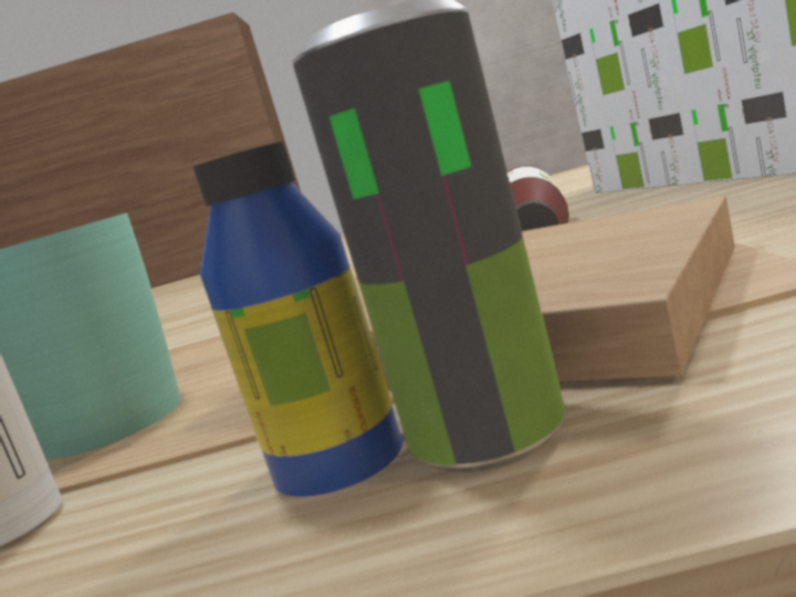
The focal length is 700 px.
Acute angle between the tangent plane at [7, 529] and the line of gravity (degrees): 0°
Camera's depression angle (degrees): 12°
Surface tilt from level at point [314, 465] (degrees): 90°
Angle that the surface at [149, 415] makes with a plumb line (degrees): 5°
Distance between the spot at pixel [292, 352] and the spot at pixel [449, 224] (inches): 2.5 in
